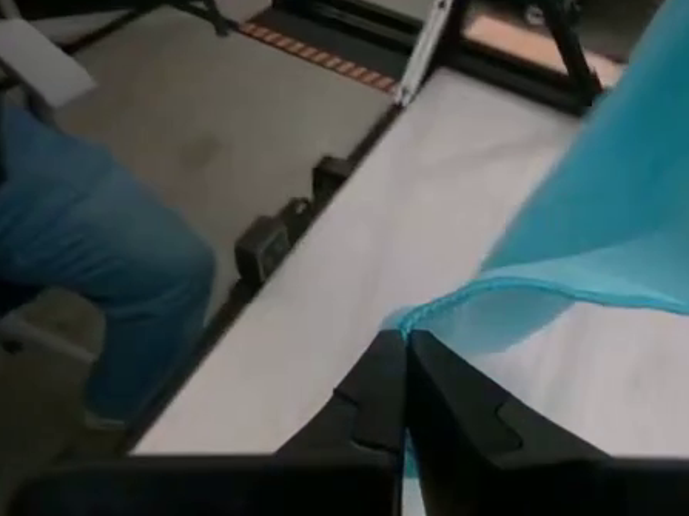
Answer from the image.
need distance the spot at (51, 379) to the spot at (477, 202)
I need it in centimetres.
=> 108.0 centimetres
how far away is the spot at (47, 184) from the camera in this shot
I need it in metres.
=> 0.731 metres
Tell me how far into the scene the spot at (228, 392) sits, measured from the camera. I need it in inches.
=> 16.2 inches
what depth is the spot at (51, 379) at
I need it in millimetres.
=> 1166 millimetres
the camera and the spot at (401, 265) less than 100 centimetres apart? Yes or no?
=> Yes
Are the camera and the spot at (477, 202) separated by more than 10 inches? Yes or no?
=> Yes
